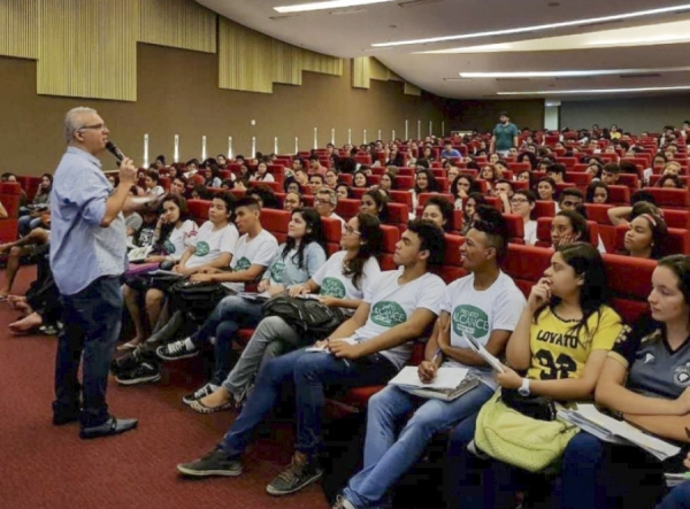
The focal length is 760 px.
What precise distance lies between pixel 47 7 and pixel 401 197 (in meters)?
7.08

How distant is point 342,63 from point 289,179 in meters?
11.8

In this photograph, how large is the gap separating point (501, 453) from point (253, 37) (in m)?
14.2

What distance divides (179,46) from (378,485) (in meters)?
12.1

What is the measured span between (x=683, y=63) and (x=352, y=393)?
695 inches

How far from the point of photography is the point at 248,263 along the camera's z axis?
13.9ft

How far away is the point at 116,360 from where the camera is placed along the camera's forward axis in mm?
4180

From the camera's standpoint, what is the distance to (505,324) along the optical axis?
2.62 metres

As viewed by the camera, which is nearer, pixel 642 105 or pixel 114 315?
pixel 114 315

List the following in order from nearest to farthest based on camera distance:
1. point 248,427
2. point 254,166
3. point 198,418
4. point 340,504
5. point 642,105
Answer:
point 340,504 < point 248,427 < point 198,418 < point 254,166 < point 642,105

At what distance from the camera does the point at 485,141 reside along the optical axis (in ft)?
55.6

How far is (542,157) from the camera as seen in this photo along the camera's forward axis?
9.45m

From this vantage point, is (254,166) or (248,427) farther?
(254,166)

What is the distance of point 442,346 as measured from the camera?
108 inches

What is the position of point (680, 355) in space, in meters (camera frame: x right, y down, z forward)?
(0.95, 0.29, 2.15)

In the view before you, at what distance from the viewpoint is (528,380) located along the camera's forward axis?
2309 mm

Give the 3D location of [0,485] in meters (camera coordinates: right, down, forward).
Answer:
(-1.28, 0.86, 2.81)

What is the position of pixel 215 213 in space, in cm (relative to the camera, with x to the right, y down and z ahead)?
(-77, -25, 447)

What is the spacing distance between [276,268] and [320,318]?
2.83 ft

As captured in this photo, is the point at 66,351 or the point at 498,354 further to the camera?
the point at 66,351

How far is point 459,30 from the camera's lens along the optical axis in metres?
14.2

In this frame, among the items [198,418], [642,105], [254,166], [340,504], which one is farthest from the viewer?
[642,105]

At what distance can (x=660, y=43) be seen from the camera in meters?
16.2
